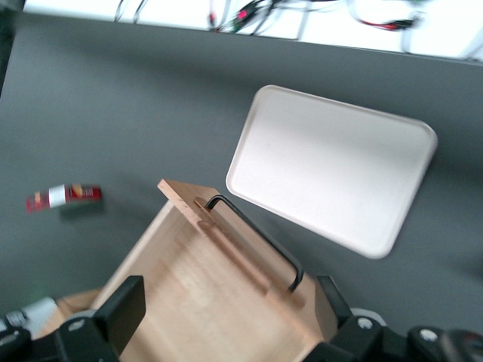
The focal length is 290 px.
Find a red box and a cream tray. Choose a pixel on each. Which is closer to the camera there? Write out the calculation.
Red box: pixel (64, 196), depth ≈ 76.1 cm
Cream tray: pixel (332, 167), depth ≈ 60.5 cm
Comparison: 60.5 < 76.1
Closer: cream tray
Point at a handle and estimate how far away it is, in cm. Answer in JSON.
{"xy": [262, 233], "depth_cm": 42.4}
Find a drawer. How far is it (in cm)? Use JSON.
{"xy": [197, 286], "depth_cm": 48.4}
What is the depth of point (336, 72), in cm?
61.5
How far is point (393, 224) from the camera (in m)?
0.55
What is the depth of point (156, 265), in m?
0.51
